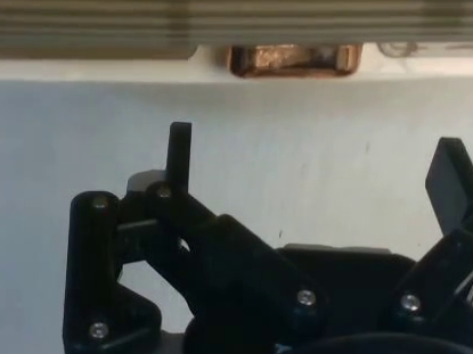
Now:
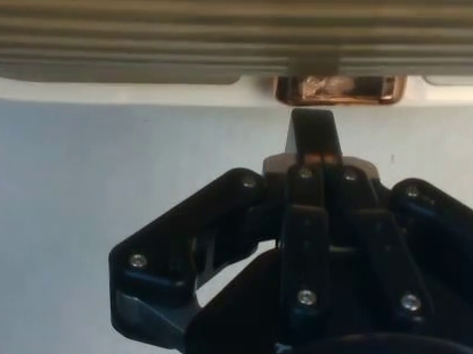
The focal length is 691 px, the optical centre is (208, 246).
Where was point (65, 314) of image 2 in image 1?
[34, 318]
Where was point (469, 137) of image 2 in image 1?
[443, 125]
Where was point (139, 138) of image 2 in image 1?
[105, 131]
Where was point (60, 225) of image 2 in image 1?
[26, 224]
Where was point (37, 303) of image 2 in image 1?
[4, 306]
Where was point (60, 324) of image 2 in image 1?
[29, 329]
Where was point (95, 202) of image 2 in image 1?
[61, 199]
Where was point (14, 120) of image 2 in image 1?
out of view
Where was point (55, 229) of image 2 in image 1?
[21, 228]
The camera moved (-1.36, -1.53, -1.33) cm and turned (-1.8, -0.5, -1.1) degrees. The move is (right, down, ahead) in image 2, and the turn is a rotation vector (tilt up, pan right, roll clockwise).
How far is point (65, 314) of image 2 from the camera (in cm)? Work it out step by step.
Match in image 1: (34, 318)
Lens distortion: small
Corrected for the turn = (34, 318) rotated by (1.8, 0.5, 1.1) degrees = (40, 293)
Parallax in x = 40 - 65 = -25 px
Pixels from centre = 40 - 208 = -168 px
Depth = (focal length · move right - pixels from centre · move ahead) / parallax = (691 · (-1.36) - (-168) · (-1.33)) / (-25) = (-939.76 - 223.44) / (-25) = -1163.2 / (-25) = 46.5 cm
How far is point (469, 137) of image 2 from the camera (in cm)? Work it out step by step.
Match in image 1: (443, 125)
Lens distortion: small
Corrected for the turn = (443, 125) rotated by (1.8, 0.5, 1.1) degrees = (454, 107)
Parallax in y = 107 - 137 = -30 px
Pixels from centre = 107 - 246 = -139 px
Depth = (focal length · move down - pixels from centre · move ahead) / parallax = (691 · (-1.53) - (-139) · (-1.33)) / (-30) = (-1057.23 - 184.87) / (-30) = -1242.1 / (-30) = 41.4 cm
